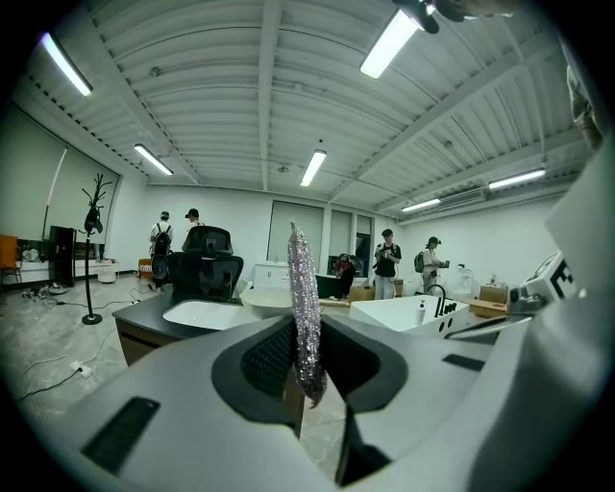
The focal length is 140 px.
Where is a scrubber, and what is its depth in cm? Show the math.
Position in the image: (303, 307)
Edge pixels: (293, 315), (319, 313)
Apparent span = √((319 − 293)² + (315 − 313)²) = 26 px
Physical span ≈ 1.8 cm
Depth = focal length × physical span ÷ apparent span = 140 × 1.8 ÷ 26 = 9.7 cm
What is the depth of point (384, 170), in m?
2.559
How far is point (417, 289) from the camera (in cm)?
394.9
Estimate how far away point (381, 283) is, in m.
2.528
